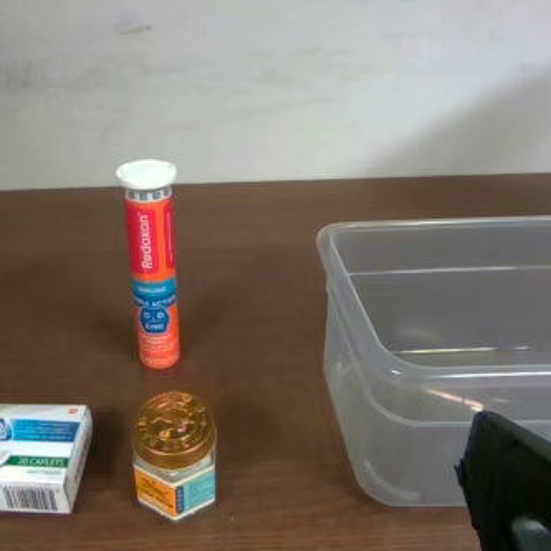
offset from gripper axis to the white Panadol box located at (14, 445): 9.6 cm left, 13.1 cm down
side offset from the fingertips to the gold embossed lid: 1.4 cm left
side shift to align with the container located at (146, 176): 3.3 cm left
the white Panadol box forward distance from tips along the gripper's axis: 12.6 cm
